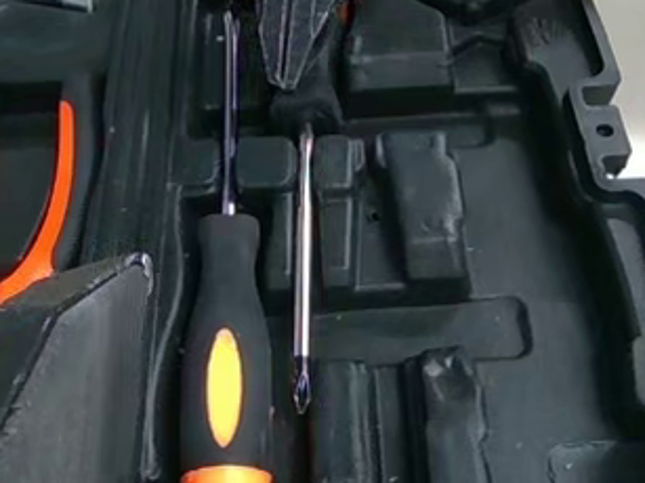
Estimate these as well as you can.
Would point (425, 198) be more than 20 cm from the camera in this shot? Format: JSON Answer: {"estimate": true}
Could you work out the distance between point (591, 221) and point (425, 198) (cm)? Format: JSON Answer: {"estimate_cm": 4.7}
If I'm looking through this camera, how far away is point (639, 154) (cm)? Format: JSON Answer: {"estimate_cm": 26.6}
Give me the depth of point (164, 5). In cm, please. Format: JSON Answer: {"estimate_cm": 27.6}
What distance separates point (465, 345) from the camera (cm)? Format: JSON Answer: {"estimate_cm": 22.0}
